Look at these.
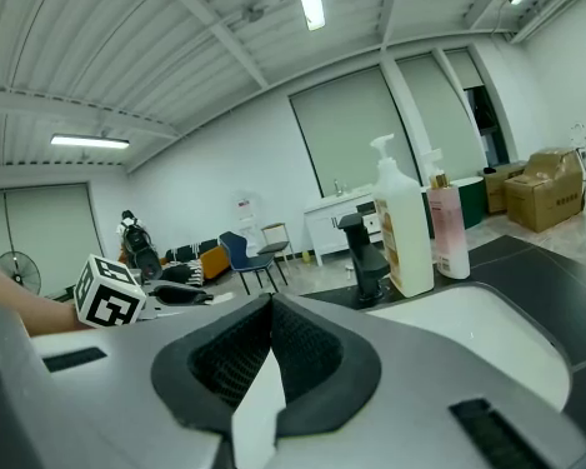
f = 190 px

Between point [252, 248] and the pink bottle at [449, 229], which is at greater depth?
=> point [252, 248]
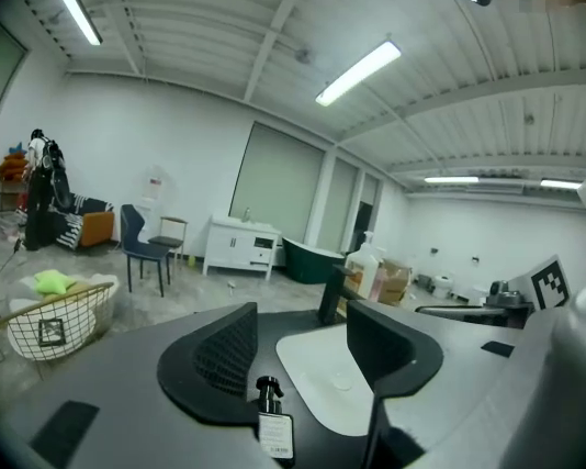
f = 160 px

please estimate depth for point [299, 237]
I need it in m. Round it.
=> 3.4 m
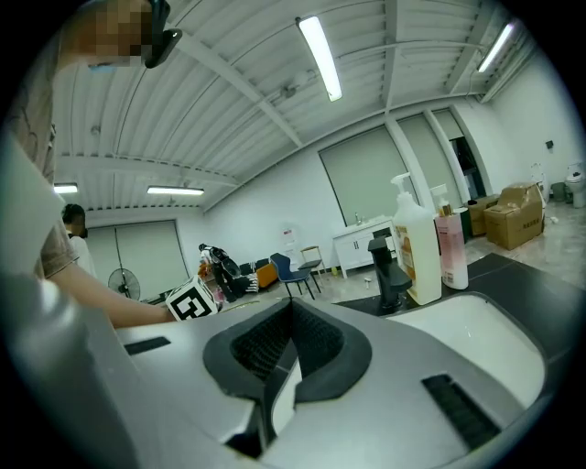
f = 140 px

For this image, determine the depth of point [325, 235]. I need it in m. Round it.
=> 2.8 m
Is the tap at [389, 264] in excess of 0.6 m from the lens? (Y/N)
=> N
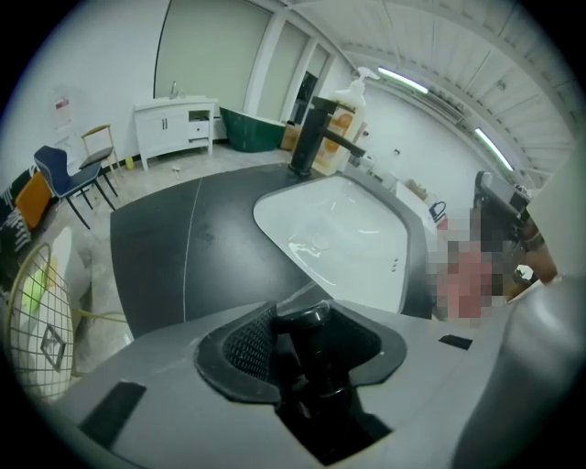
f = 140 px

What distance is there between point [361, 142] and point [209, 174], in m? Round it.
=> 4.5 m
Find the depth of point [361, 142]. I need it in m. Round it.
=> 3.8 m
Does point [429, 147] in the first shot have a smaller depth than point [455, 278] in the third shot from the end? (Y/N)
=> Y
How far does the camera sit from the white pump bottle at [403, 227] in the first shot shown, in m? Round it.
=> 0.3 m
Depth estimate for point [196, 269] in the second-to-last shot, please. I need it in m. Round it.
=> 3.5 m
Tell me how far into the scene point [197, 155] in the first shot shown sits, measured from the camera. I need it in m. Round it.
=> 3.0 m
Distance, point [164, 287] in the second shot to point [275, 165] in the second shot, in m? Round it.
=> 2.6 m
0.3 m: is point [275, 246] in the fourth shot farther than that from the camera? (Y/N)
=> N
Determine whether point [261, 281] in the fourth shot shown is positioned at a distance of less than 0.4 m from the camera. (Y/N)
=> Y
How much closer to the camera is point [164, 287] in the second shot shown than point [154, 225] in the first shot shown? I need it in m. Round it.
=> 1.9 m
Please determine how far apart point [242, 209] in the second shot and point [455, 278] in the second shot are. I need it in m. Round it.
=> 5.2 m
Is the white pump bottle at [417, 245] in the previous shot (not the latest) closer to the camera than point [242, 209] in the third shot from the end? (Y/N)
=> Y
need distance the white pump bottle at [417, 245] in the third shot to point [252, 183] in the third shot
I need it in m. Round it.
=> 3.7 m
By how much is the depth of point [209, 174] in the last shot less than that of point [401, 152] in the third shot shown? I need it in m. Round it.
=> 0.6 m
